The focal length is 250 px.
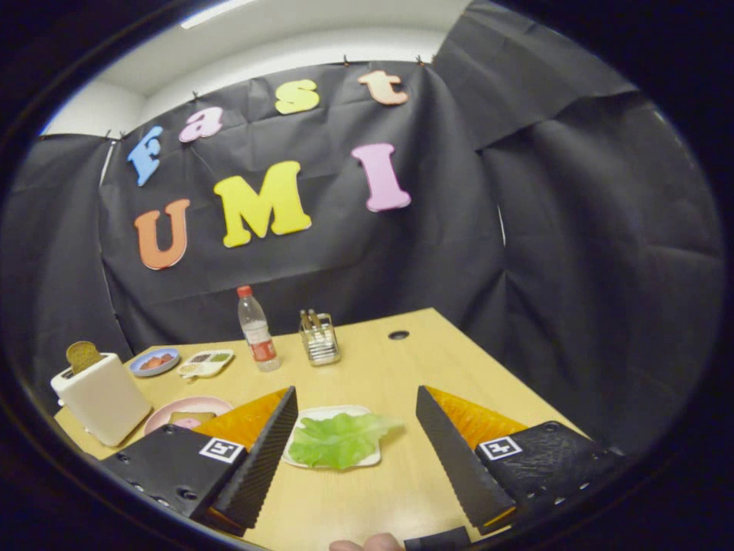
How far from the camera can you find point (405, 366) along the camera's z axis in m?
0.455

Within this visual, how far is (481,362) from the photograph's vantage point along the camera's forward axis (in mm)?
404

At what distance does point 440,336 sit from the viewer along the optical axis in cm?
55.5

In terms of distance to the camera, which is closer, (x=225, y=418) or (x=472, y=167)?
(x=225, y=418)

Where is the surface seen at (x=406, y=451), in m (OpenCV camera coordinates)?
(0.051, 0.254, 0.230)

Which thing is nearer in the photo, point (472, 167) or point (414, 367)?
point (414, 367)

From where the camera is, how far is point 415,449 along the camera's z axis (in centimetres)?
23.0

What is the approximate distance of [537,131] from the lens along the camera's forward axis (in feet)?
1.591

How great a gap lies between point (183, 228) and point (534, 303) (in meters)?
1.405

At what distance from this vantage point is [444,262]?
35.98 inches

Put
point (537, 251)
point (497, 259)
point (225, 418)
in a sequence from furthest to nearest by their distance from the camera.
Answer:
1. point (497, 259)
2. point (537, 251)
3. point (225, 418)

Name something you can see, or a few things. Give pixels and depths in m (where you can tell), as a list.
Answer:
- leafy greens [338, 438]: 0.236 m
- small white palette-like dish [206, 363]: 0.535 m
- white toaster [101, 398]
- wire holder [319, 338]
- small white tray [369, 460]: 0.207 m
- pink plate [175, 406]

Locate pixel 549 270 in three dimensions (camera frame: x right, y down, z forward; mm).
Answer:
(593, -22, 638)

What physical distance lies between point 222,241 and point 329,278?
0.462 m

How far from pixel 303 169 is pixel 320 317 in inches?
25.81

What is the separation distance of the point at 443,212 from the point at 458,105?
24.16 inches

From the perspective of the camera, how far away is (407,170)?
0.859 metres

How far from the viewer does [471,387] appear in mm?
339
